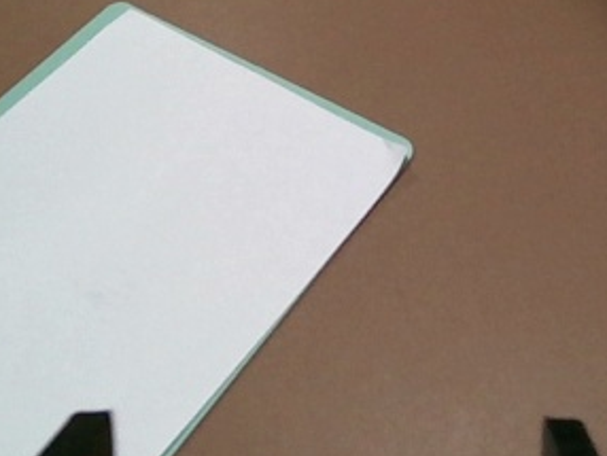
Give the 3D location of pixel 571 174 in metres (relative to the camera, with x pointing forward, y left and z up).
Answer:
(0.381, -0.128, 0.025)

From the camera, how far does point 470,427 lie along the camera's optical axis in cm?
32.8

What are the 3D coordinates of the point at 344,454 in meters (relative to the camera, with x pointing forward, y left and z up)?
(0.333, -0.017, -0.089)

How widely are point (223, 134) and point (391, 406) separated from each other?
0.170 m

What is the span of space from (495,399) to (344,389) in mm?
62

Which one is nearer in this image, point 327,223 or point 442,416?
point 442,416

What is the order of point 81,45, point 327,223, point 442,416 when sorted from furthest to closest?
point 81,45, point 327,223, point 442,416

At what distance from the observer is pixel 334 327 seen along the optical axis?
363 mm

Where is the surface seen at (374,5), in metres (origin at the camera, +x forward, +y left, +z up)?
(0.465, -0.041, 0.129)

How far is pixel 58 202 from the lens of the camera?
42.6 cm

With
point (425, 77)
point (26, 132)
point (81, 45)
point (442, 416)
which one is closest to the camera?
point (442, 416)

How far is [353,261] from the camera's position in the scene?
37.8 cm

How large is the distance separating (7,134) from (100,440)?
0.342 m

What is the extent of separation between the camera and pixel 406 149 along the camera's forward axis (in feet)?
1.321

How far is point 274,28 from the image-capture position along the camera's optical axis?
0.469 meters

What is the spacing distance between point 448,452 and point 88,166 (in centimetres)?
23.4

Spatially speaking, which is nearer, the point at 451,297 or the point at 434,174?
the point at 451,297

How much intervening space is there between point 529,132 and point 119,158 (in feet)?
0.690

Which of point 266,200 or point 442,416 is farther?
point 266,200

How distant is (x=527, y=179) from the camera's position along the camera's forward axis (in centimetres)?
38.4

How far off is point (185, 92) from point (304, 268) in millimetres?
134

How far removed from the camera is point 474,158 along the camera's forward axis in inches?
15.60

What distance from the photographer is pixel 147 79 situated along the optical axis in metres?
0.463
